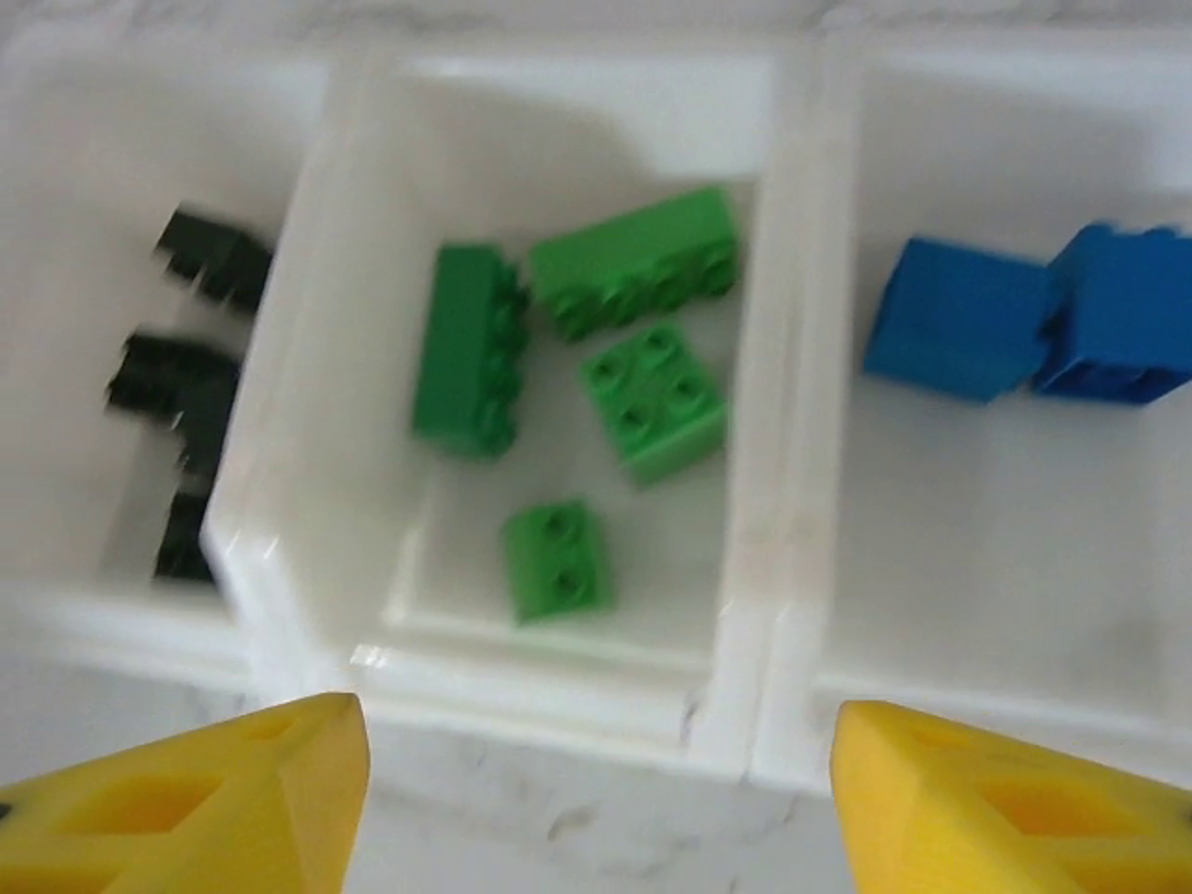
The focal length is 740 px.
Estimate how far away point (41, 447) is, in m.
0.237
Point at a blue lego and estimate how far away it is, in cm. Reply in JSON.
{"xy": [965, 311], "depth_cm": 20.1}
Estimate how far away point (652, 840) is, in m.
0.209
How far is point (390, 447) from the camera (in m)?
0.215
